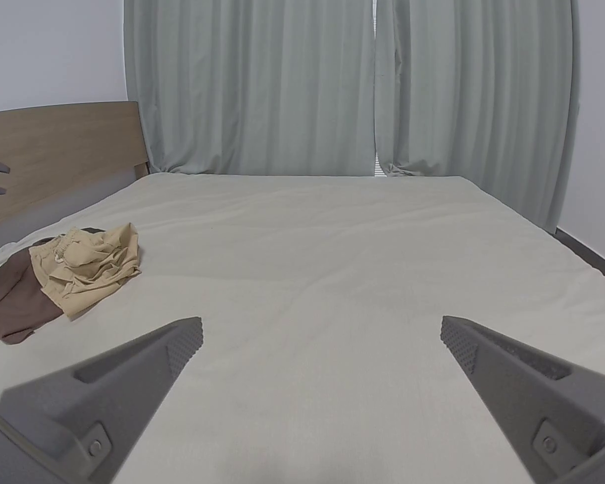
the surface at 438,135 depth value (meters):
1.223
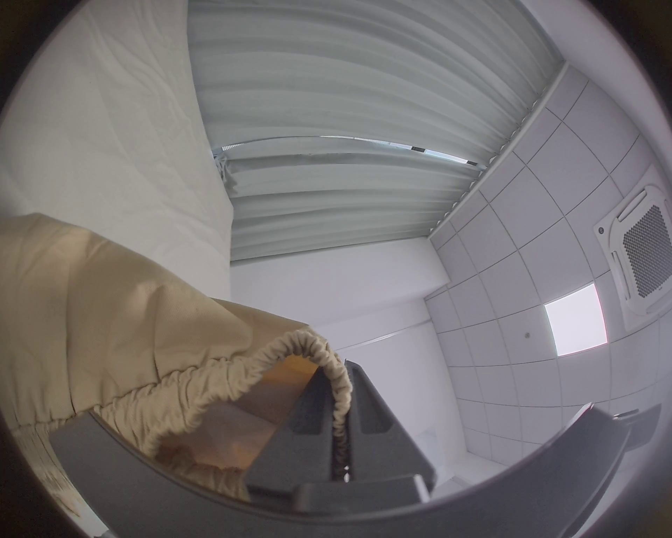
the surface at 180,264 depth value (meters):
0.518
